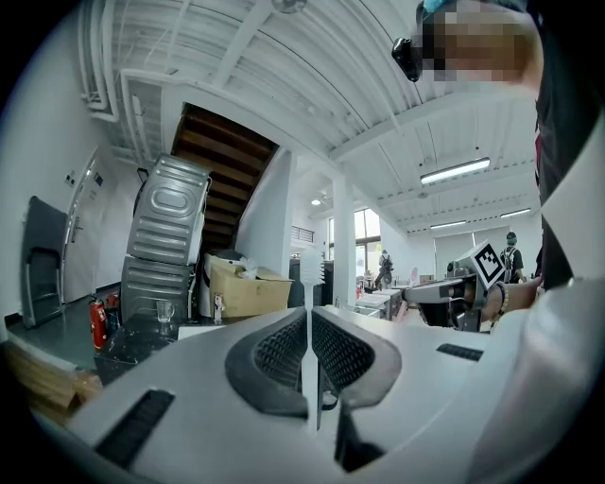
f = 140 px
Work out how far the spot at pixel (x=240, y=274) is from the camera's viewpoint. 1.01 metres
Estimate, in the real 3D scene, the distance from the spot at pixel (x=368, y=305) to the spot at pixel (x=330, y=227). 3.10 metres
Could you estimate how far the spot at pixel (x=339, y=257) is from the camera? 1.92 metres
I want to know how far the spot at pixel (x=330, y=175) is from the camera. 2.10 metres
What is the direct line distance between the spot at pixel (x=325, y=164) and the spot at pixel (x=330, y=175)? 0.25 metres
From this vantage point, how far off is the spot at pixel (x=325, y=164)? 1.88 metres
